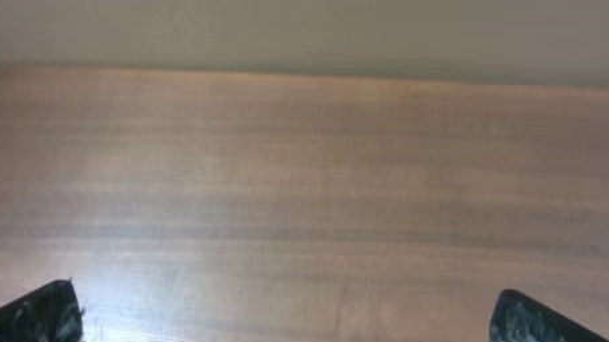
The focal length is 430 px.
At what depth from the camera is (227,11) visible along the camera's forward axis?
52.1cm

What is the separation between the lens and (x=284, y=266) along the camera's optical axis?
0.43 metres

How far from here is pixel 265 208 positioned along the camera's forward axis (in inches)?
18.51

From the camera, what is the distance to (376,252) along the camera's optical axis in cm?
43.9

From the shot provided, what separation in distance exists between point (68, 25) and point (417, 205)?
503 mm

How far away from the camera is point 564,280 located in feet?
1.37

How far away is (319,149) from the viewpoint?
0.51 m

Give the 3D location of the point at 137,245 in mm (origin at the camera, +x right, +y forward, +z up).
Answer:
(-175, 451, -78)

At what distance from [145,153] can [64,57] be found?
0.756ft

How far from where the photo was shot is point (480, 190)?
0.47 metres

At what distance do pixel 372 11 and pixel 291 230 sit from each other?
273 millimetres

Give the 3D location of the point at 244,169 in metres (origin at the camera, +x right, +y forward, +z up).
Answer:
(-0.070, 0.499, 0.002)

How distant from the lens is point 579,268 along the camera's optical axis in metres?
0.42

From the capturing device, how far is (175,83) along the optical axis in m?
0.58

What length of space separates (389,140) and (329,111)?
84 mm

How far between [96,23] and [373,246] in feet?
1.48

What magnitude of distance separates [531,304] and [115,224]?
45.6cm

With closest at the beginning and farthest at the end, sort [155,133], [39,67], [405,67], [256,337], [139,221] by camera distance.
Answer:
[256,337]
[139,221]
[155,133]
[405,67]
[39,67]

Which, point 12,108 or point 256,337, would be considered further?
point 12,108

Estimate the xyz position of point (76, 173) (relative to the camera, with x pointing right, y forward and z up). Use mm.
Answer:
(-272, 505, -3)

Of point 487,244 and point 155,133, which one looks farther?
point 155,133

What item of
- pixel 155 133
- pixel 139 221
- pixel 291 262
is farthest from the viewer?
pixel 155 133

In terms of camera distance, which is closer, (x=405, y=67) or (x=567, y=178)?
(x=567, y=178)
